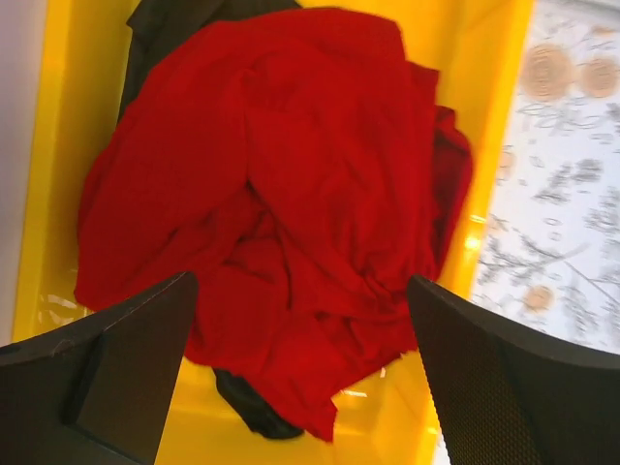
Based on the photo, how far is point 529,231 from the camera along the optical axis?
0.917 feet

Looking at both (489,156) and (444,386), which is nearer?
(444,386)

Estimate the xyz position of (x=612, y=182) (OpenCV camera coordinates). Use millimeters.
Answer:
(231, -40, 279)

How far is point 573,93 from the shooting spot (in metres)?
0.270

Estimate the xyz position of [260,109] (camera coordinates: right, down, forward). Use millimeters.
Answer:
(-22, -66, 199)

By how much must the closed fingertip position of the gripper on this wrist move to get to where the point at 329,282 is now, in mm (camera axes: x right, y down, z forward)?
(18, 10, 77)

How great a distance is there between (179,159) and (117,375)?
12.9cm

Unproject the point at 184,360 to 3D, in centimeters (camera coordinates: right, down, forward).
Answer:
(-8.2, 8.7, 26.5)

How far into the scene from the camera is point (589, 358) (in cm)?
6.8

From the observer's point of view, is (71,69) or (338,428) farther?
(338,428)

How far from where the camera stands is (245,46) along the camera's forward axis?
19.7 centimetres

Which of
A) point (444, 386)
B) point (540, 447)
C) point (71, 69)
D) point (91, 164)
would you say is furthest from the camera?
point (91, 164)

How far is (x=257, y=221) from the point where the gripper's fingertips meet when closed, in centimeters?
7.8

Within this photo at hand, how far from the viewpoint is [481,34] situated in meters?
0.223

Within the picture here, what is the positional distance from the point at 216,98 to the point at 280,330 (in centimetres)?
13.5

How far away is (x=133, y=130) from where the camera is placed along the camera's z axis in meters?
0.194

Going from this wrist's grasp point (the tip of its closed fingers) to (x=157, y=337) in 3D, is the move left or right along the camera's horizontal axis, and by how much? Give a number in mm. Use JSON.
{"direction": "left", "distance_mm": 42}

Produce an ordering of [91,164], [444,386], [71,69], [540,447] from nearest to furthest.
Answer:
[540,447]
[444,386]
[71,69]
[91,164]

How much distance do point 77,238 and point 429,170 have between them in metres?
0.213

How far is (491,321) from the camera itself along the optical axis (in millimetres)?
95

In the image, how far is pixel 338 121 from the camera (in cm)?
21.0

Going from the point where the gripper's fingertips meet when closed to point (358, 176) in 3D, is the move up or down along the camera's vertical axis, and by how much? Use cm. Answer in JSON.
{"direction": "up", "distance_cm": 5.2}

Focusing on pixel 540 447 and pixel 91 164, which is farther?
pixel 91 164

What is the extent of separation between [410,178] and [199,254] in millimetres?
128

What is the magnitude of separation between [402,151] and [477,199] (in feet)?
0.162

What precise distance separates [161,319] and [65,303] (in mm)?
141

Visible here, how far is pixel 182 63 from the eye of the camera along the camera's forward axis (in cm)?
19.3
